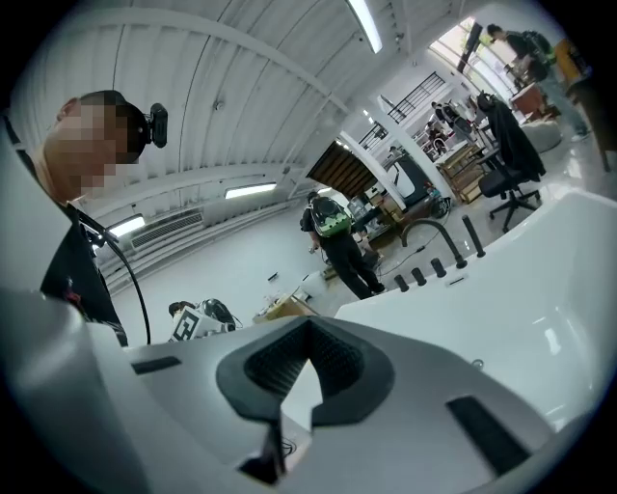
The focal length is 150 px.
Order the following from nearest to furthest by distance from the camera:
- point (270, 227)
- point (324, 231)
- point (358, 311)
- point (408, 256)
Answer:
point (358, 311), point (324, 231), point (408, 256), point (270, 227)

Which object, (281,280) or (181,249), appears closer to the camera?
(181,249)

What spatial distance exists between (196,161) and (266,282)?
2.55 meters

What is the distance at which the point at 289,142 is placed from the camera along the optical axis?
7.775 feet

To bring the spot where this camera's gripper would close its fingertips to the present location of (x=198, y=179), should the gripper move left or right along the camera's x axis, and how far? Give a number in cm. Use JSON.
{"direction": "left", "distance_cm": 140.9}

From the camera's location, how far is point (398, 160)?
8.108ft

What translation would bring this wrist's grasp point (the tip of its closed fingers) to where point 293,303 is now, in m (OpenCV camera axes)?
(-0.216, 0.868, 2.087)

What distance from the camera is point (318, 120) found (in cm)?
225.0

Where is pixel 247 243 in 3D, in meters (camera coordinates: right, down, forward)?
(-1.406, -0.033, 3.240)

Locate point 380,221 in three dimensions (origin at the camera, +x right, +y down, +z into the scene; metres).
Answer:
(1.620, -0.527, 3.025)

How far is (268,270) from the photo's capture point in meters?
3.23

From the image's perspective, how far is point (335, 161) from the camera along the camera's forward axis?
351.3 cm

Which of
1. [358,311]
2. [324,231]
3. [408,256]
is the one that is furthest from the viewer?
[408,256]

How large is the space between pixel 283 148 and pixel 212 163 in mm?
1345

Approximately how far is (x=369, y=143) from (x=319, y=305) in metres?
7.92

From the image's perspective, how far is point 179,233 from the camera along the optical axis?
1968 mm

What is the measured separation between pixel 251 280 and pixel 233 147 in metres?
2.45

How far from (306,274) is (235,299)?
5.934 feet

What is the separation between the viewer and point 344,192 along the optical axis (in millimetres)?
4550

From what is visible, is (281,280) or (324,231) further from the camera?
(281,280)

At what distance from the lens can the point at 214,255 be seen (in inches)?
106.00

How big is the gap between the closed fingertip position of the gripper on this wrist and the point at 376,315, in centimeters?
79.8

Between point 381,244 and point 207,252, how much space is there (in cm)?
363.6

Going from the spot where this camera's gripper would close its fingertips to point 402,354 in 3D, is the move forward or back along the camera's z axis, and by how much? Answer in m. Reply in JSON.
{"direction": "back", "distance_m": 0.055}

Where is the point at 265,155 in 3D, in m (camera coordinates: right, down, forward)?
(-0.749, -1.589, 2.301)

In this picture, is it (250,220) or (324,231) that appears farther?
(250,220)

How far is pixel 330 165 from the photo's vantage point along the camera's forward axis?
142.76 inches
